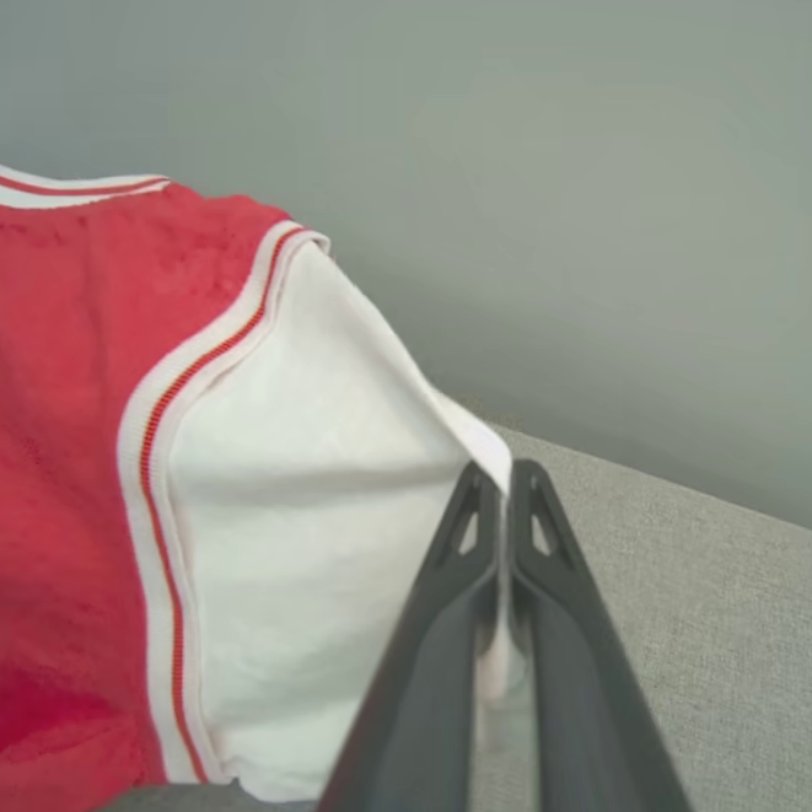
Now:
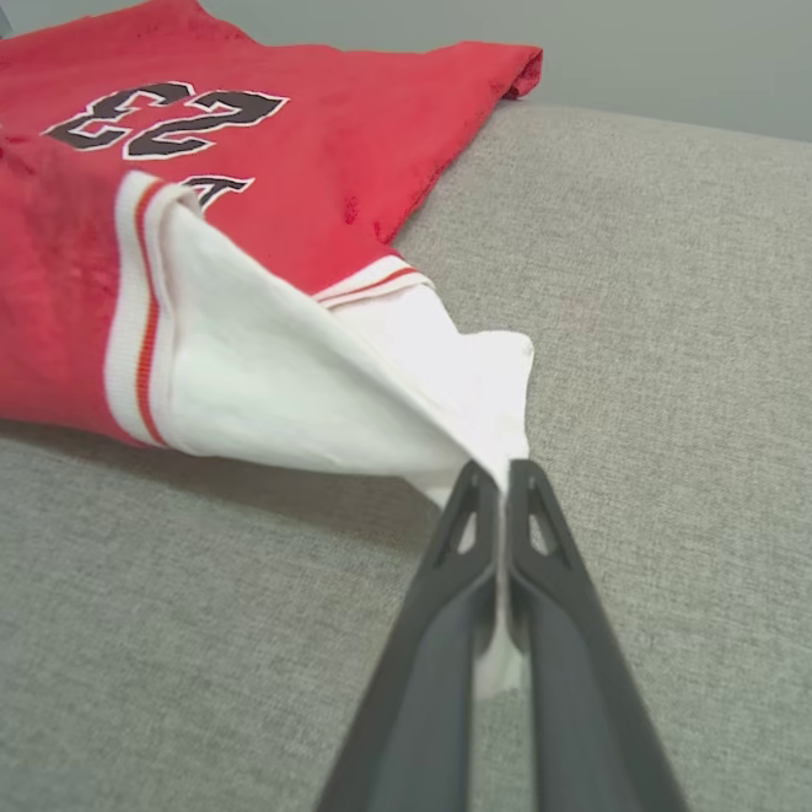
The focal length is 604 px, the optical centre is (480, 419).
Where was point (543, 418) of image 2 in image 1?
out of view
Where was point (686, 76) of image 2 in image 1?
[571, 343]
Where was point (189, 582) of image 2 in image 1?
out of view
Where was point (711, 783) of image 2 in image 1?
out of view
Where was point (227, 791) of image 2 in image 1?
out of view
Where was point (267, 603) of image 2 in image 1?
out of view
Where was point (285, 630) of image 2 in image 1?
out of view
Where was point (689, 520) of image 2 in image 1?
out of view
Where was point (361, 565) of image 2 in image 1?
out of view
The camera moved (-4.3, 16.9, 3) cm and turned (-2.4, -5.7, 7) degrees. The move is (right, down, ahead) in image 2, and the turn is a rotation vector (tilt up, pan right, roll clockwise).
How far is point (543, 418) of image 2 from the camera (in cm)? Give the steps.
Match in image 1: out of view, so can't triangulate
Estimated depth ≈ 18.4 cm
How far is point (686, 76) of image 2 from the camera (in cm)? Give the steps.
Match in image 1: (571, 343)
Lens distortion: small
Without the rotation = (571, 343) rotated by (2.4, 5.7, -7) degrees = (622, 301)
Parallax in y = 301 - 76 = 225 px
Pixels from centre = 301 - 419 = -118 px
Depth = (focal length * move down - pixels from centre * move ahead) / parallax = (604 * 16.9 - (-118) * 3) / 225 = (10207.6 - (-354)) / 225 = 10561.6 / 225 = 46.9 cm
